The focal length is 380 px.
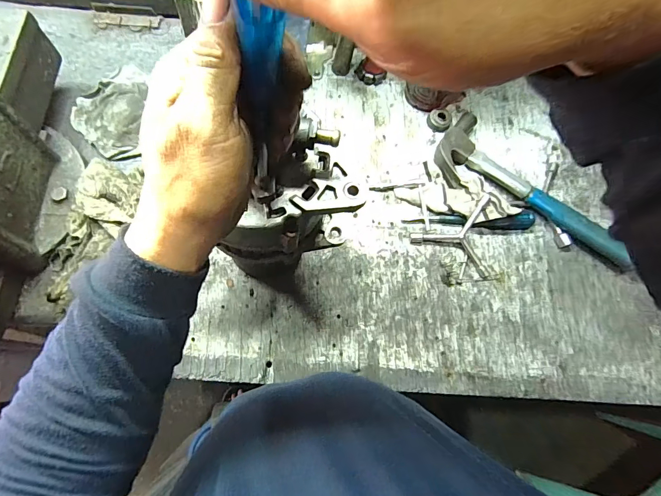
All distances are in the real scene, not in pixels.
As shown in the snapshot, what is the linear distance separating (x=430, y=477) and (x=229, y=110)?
0.811ft

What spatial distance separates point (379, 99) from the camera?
675mm

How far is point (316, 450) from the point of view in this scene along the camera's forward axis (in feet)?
0.906

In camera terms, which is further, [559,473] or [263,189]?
[559,473]

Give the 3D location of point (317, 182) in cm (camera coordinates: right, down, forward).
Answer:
(-1.2, -5.5, 32.3)

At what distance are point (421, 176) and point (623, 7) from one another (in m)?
0.536

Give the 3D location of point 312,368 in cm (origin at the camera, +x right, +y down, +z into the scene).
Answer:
(-2.6, 16.6, 52.9)

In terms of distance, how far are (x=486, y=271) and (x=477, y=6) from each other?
21.80 inches

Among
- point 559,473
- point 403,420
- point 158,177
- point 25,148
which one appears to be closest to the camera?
point 158,177

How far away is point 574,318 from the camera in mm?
603

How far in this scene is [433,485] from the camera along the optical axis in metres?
0.244

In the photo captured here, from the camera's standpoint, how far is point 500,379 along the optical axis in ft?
1.847

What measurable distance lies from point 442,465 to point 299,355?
294mm

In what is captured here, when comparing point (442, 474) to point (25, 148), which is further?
point (25, 148)

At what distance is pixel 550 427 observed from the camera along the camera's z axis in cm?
146.7

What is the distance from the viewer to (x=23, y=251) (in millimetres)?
478

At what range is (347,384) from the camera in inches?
14.54

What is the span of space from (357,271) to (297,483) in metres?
0.355

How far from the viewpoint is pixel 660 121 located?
0.430 ft

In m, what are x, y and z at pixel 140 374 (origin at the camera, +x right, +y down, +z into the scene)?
(-0.116, 0.077, 0.224)

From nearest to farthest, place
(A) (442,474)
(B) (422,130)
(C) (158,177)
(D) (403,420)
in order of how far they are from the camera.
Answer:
1. (C) (158,177)
2. (A) (442,474)
3. (D) (403,420)
4. (B) (422,130)

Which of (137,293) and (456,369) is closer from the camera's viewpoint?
(137,293)

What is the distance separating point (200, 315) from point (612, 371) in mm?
586
